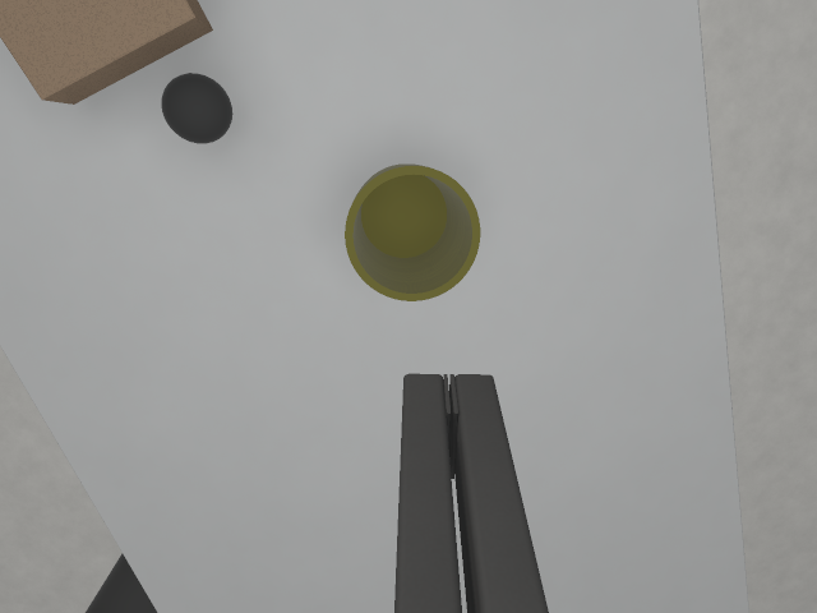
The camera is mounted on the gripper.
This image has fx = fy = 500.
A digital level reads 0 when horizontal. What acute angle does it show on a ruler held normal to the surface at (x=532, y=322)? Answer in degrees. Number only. 90
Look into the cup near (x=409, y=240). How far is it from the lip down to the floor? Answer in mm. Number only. 84
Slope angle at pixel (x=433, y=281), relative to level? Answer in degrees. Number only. 89
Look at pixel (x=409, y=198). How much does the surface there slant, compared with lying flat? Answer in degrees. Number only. 0
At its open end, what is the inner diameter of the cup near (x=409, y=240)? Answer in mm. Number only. 63
